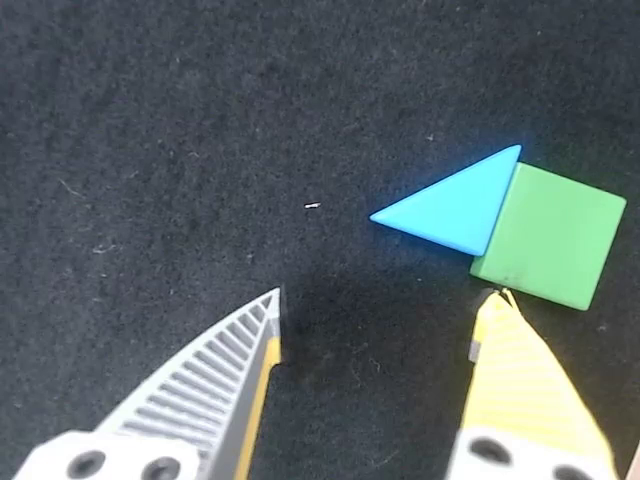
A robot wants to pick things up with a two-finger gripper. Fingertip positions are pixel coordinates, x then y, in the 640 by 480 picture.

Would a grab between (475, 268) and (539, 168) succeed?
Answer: No

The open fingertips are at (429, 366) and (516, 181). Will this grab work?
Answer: No

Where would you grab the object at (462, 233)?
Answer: [[450, 307], [544, 121]]

